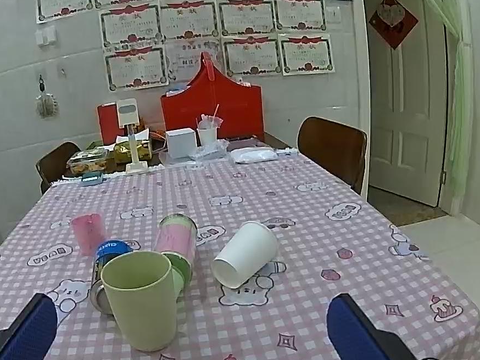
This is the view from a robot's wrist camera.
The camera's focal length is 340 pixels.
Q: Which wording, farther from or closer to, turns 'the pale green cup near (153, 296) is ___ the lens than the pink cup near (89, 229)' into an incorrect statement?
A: farther from
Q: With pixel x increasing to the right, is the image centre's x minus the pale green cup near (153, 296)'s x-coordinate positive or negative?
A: positive
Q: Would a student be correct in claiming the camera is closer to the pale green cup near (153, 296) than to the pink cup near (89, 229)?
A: yes
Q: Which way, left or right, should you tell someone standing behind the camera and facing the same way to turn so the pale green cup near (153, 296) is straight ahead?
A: left
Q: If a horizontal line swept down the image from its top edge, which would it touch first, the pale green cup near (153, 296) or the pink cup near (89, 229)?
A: the pink cup
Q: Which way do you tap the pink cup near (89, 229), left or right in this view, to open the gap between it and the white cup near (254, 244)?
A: left
